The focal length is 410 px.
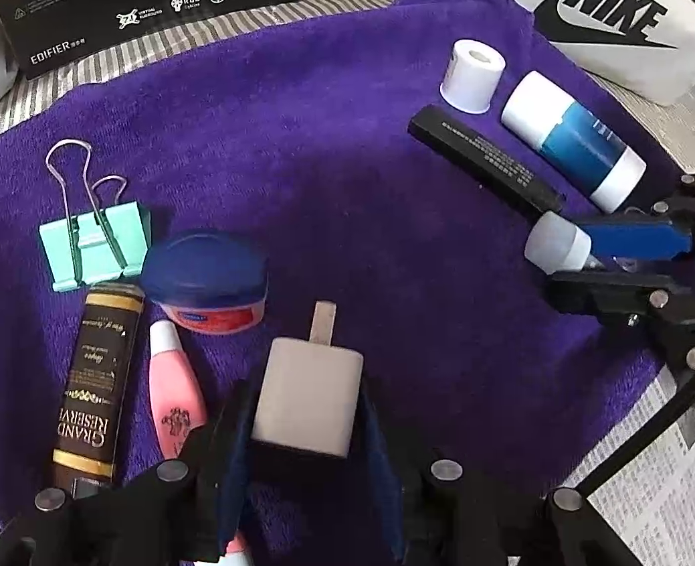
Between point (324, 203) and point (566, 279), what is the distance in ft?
0.327

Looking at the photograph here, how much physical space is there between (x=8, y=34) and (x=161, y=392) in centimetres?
24.7

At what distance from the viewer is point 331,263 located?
0.150 metres

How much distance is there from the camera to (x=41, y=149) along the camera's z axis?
0.132 m

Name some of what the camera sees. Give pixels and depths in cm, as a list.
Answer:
- white plug [308,400]: 10.2 cm
- pink bottle [178,393]: 11.1 cm
- purple towel [315,145]: 17.6 cm

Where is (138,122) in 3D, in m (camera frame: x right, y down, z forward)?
(-0.090, -0.071, 0.153)

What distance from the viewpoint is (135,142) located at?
0.513 ft

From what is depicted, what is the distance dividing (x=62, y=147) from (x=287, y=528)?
171 millimetres

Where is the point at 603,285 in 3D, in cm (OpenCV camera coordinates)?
(9.3, 0.0, 12.8)

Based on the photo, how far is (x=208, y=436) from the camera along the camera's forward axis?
86 millimetres

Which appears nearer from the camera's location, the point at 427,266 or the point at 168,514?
the point at 168,514

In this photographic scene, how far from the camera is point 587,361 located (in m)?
0.145

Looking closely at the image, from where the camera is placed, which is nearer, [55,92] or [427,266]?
[427,266]

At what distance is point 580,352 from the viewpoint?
0.482 ft

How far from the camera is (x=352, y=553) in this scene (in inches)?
4.18

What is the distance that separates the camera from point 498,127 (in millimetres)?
200

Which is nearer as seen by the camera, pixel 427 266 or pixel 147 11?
pixel 427 266

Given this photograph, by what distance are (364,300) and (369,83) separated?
12.4cm
